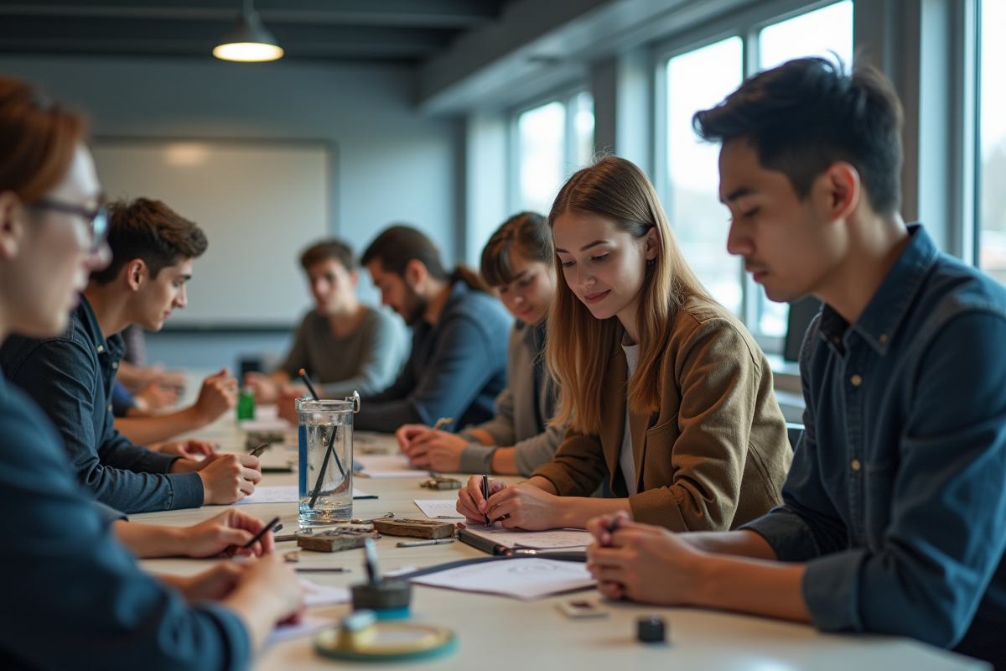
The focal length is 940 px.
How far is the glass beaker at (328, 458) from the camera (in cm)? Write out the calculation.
Opposite edges: (328, 399), (331, 521)
True span ≈ 22.5 cm
Span in pixels = √((331 − 328)² + (521 − 399)²) = 122 px
Depth = focal length × true span / span in pixels = 940 × 22.5 / 122 = 173.4 cm
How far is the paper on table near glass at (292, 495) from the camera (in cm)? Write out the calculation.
Opposite edges: (236, 501), (377, 496)
True span ≈ 30.3 cm
Span in pixels = √((377 − 236)² + (501 − 496)²) = 141 px
Depth = focal length × true span / span in pixels = 940 × 30.3 / 141 = 202.0 cm
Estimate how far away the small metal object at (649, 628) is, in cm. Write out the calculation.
Opposite edges: (636, 628), (666, 628)
True span ≈ 3.3 cm
Span in pixels = 666 − 636 = 30 px
Depth = focal length × true span / span in pixels = 940 × 3.3 / 30 = 103.4 cm
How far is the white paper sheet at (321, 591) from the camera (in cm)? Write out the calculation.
Opposite edges: (298, 581), (350, 594)
True span ≈ 7.0 cm
Span in pixels = √((350 − 298)² + (594 − 581)²) = 54 px
Depth = focal length × true span / span in pixels = 940 × 7.0 / 54 = 121.9 cm
